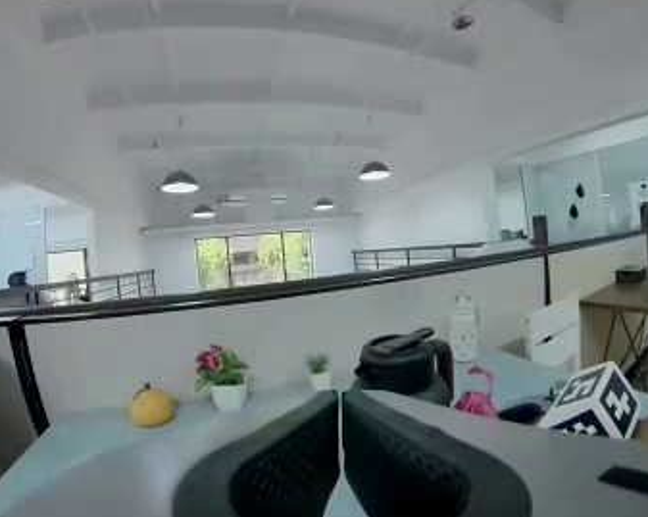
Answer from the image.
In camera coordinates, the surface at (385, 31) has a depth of 3.05 m.
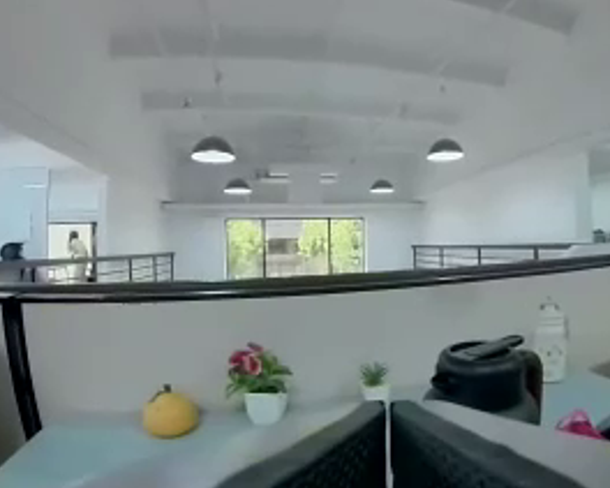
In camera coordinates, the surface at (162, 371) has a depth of 0.69 m.
